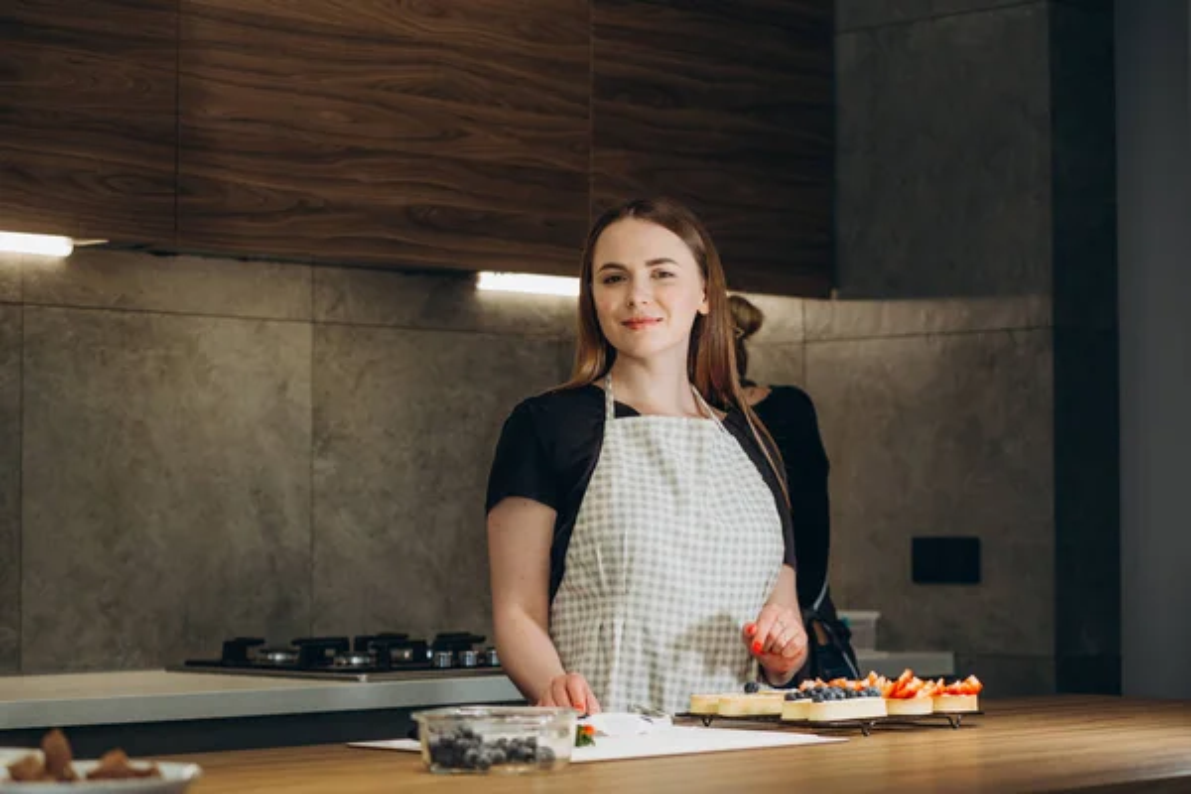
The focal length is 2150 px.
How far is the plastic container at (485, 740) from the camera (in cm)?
183.7
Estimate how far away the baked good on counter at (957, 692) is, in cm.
239.3
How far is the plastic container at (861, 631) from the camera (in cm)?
427.7
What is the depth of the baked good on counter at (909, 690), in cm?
234.4
